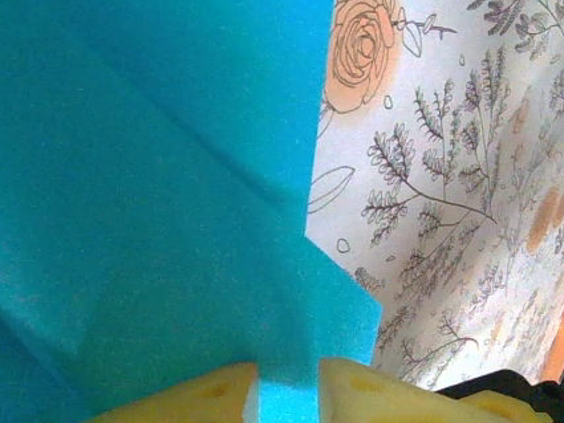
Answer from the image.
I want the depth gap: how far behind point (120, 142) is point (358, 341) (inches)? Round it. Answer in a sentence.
With point (120, 142) set to zero depth, point (358, 341) sits at 2 inches.
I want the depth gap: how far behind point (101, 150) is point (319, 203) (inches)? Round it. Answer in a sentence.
With point (101, 150) set to zero depth, point (319, 203) sits at 2 inches.
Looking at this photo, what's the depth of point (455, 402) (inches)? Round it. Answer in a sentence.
Point (455, 402) is at a depth of 3 inches.
